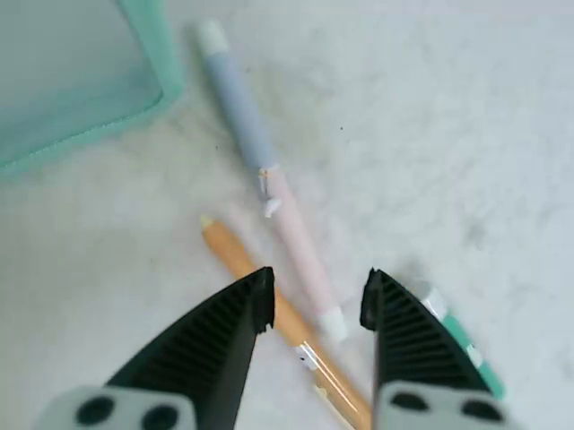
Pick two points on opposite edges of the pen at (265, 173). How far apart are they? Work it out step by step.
Actual size ≈ 14.6 cm
Endpoints: (202, 23), (337, 341)
Size in the image = sqrt((337 - 202)^2 + (341 - 23)^2) = 345 px
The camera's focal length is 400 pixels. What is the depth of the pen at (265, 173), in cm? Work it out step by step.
Depth = focal length * actual size / size in the image = 400 * 14.6 / 345 = 16.9 cm
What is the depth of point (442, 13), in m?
0.181
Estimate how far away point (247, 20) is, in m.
0.168
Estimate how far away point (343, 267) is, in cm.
18.1
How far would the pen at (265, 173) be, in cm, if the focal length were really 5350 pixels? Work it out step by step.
Depth = focal length * actual size / size in the image = 5350 * 14.6 / 345 = 226.4 cm
